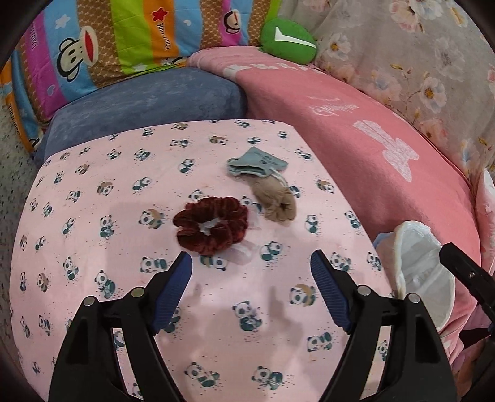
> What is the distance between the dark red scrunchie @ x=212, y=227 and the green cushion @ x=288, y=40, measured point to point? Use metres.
The distance is about 1.128 m.
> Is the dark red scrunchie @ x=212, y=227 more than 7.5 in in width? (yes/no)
no
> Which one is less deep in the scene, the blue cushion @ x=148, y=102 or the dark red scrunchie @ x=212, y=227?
The dark red scrunchie.
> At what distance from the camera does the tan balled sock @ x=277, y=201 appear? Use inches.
9.5 in, roughly.
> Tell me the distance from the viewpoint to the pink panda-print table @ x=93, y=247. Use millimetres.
Depth: 184 mm.
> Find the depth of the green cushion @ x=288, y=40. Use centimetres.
Roughly 77.3 cm.
